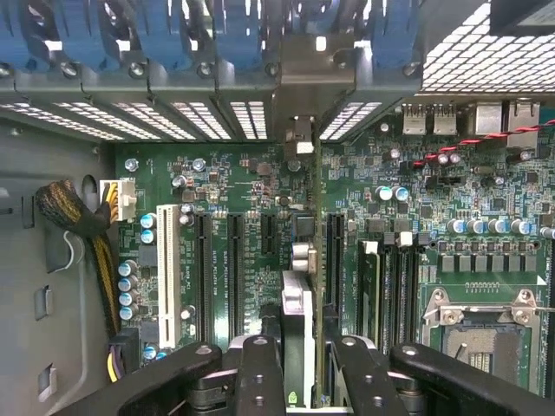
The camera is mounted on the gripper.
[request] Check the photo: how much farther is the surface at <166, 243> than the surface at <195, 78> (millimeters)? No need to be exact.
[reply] 100 mm
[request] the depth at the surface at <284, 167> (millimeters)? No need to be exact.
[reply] 212 mm
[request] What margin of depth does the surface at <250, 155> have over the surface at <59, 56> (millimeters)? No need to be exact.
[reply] 112 mm
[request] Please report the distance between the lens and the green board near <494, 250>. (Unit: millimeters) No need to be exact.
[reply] 215 mm
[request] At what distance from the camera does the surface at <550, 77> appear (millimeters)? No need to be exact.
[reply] 152 mm
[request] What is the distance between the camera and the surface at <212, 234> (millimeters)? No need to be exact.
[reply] 213 mm
